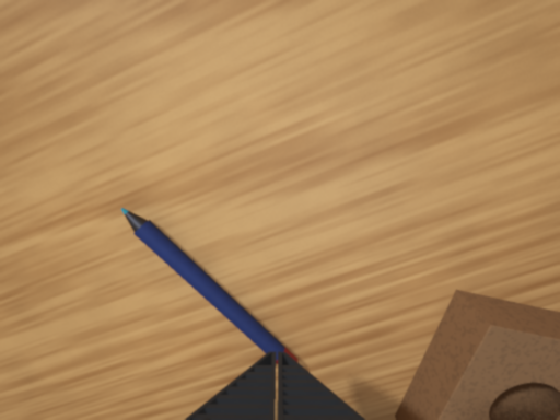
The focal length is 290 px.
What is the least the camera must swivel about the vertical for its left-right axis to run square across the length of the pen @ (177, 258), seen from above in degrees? 46
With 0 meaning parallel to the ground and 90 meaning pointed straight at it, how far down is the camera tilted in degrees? 72
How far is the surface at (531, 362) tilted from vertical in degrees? 90
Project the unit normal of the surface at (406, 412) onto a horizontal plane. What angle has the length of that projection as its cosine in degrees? 0
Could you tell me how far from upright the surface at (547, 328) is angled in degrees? 0
